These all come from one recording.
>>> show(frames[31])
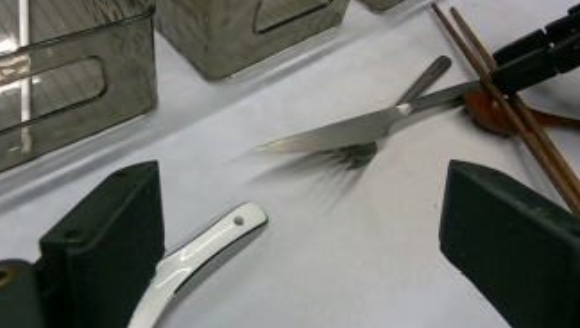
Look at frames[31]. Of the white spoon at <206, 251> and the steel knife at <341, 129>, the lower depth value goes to the white spoon.
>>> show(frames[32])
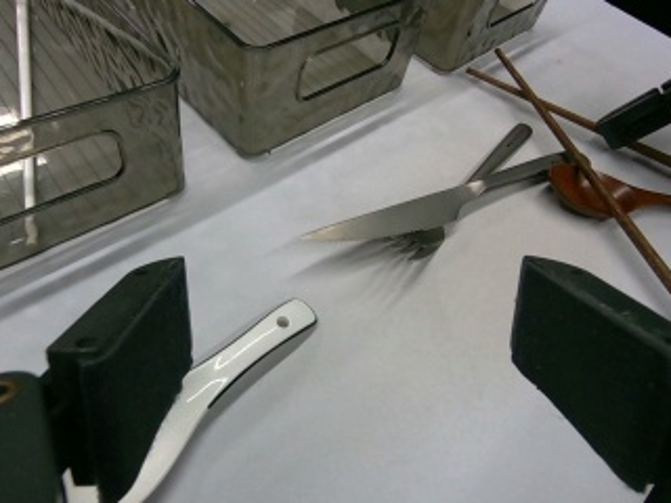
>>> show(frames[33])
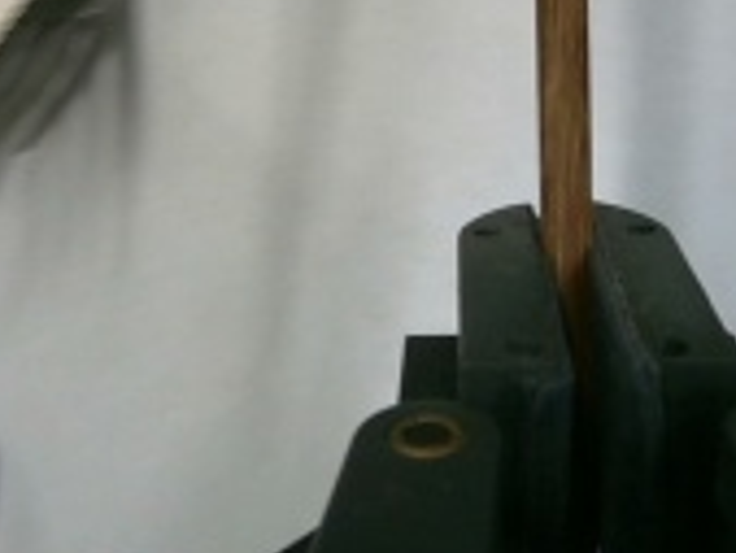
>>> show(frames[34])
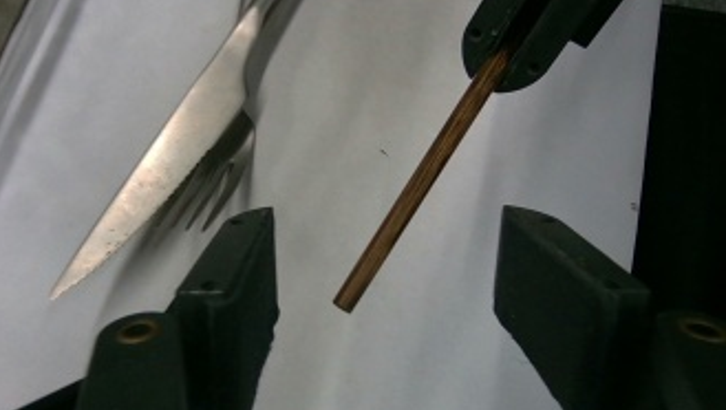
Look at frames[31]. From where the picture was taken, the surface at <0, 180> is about 209 mm away.
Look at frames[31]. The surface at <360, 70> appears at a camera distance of 322 mm.
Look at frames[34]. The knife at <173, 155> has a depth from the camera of 170 mm.
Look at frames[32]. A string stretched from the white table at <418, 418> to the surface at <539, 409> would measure 63 mm.
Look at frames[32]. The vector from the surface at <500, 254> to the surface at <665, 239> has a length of 125 mm.
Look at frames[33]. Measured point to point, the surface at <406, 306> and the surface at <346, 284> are 12 mm apart.
